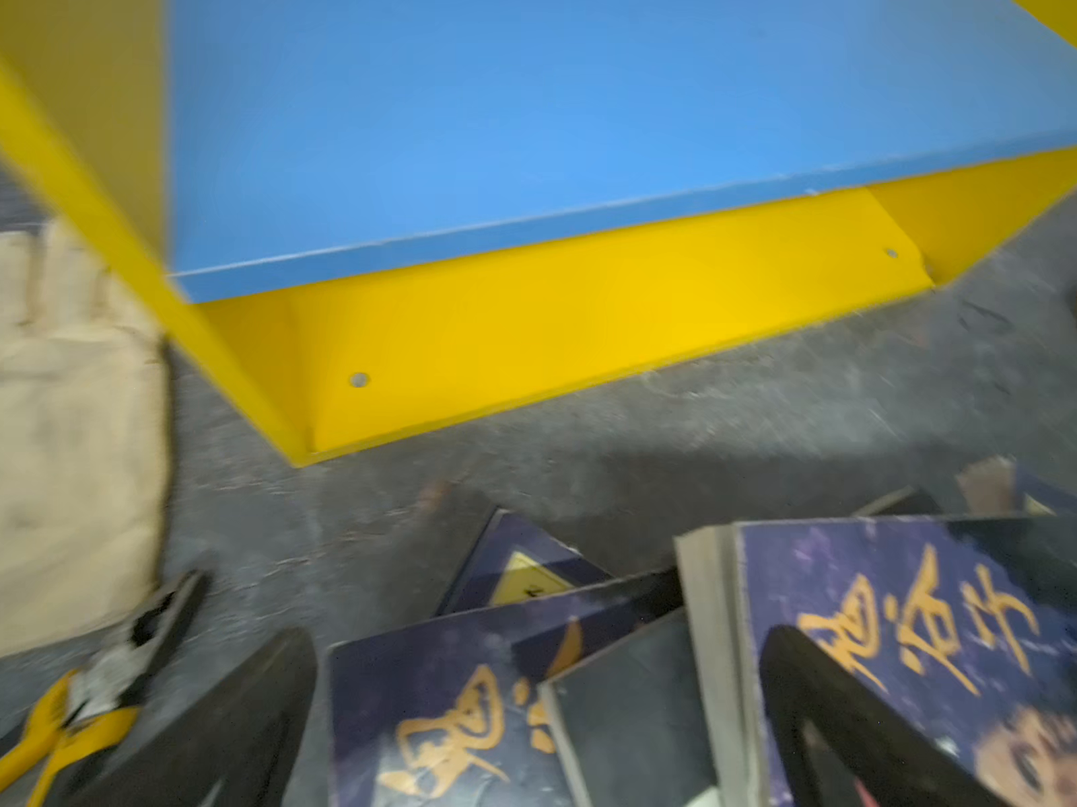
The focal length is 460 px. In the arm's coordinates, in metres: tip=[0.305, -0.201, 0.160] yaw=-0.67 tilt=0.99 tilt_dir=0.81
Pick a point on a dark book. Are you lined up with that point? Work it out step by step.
Dark book: pixel (442, 735)
Spot straight below the gripper: (494, 667)
Gap right in the image ≈ -0.019 m
Gap up in the image ≈ -0.020 m
Image right, in the arm's axes = (cos(yaw), sin(yaw)) = (cos(-0.67), sin(-0.67)) = (0.784, -0.621)
Image up, in the arm's axes = (-sin(yaw), cos(yaw)) = (0.621, 0.784)
Move = gap right * image right + gap up * image up = -0.019 * (0.784, -0.621) + (-0.020) * (0.621, 0.784) = (-0.027, -0.004) m
Target = tip + move = (0.305, -0.201) + (-0.027, -0.004) = (0.278, -0.205) m
Distance to move = sqrt((-0.027)^2 + (-0.004)^2) = 0.027 m
Lined up (within 0.02 m)? 0.027 >= 0.02, so no
